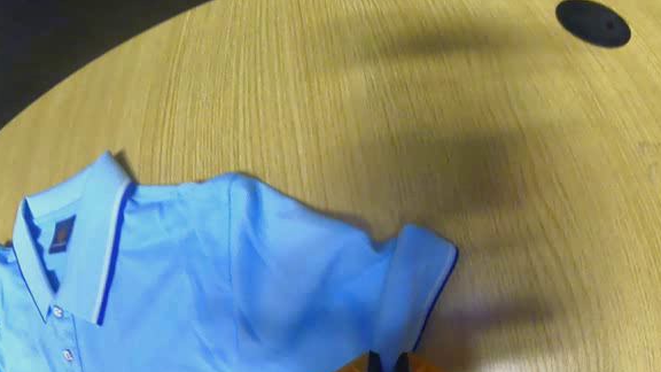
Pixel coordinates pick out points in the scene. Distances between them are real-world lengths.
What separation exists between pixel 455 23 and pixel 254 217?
6.95 inches

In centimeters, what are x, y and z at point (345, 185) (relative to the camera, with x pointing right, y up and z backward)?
(0.7, 0.0, -18.0)

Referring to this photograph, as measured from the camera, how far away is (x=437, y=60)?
192 mm

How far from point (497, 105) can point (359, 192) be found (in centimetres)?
8.7

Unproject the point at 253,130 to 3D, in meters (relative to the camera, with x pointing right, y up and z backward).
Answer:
(-0.046, 0.037, -0.212)

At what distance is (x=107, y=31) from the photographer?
28.4 cm

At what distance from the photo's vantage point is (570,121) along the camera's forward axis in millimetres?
154

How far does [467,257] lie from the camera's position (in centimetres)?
15.1

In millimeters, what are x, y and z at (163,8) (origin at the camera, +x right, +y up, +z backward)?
(-161, 186, -282)

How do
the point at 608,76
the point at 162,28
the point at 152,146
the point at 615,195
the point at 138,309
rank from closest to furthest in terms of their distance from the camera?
the point at 615,195
the point at 608,76
the point at 138,309
the point at 152,146
the point at 162,28

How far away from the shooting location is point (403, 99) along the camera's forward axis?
0.618 feet

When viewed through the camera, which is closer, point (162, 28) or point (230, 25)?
point (230, 25)

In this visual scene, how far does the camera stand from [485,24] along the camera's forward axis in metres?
0.193

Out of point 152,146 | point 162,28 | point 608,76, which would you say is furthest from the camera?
point 162,28

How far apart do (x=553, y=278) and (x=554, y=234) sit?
0.073 ft

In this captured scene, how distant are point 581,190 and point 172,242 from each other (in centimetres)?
22.3

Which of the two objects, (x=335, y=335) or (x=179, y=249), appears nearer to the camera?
(x=335, y=335)

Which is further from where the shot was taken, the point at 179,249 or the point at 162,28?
the point at 162,28

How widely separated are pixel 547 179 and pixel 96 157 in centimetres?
31.3

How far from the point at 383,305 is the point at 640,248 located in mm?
123

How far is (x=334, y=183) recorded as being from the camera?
182 mm

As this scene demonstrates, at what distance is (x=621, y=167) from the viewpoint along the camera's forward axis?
0.137 m

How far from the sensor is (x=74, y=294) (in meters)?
0.210
